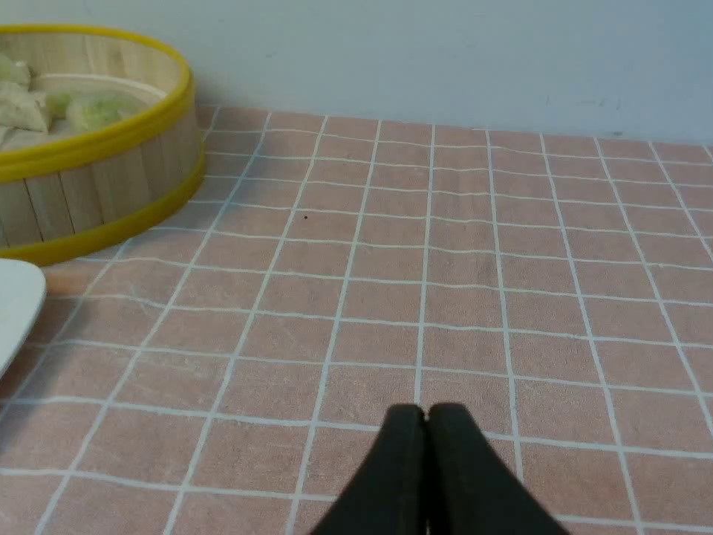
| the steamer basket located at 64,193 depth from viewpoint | 40.7 cm. |
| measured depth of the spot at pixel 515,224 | 46.6 cm. |
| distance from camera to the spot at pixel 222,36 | 58.8 cm. |
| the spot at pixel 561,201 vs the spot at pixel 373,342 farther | The spot at pixel 561,201. |
